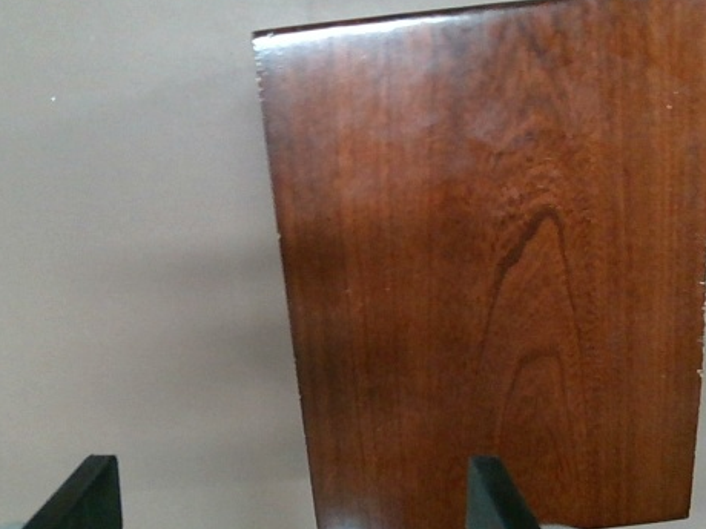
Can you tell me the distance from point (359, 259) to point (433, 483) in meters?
0.164

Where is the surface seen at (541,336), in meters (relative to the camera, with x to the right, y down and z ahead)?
(0.115, 0.045, 0.375)

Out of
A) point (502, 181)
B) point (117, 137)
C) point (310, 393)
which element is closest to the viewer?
point (502, 181)

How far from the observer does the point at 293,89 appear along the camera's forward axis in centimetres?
32.4

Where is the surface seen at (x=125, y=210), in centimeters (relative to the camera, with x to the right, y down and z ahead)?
(-21.2, -5.0, 53.9)

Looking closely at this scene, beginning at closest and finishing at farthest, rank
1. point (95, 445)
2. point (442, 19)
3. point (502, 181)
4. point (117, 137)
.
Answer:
point (442, 19) < point (502, 181) < point (117, 137) < point (95, 445)

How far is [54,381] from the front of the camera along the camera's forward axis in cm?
57.6

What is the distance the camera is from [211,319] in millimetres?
573

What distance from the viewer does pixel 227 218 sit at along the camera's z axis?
0.548 metres

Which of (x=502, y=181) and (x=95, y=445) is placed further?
(x=95, y=445)

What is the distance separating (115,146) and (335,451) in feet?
1.100

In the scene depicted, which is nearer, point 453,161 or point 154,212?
point 453,161

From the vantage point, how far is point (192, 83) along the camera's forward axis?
20.30 inches

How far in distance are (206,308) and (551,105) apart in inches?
14.42

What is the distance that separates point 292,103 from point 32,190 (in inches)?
13.03

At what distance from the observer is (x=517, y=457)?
397 millimetres

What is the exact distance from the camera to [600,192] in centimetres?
35.3

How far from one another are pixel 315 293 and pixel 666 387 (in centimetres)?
23.4

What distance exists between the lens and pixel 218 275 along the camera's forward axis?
0.562m

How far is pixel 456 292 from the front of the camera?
1.188ft

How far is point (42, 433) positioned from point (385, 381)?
41.9cm

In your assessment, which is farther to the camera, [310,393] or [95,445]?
[95,445]

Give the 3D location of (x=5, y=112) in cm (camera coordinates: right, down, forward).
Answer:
(-31.0, -13.6, 50.8)
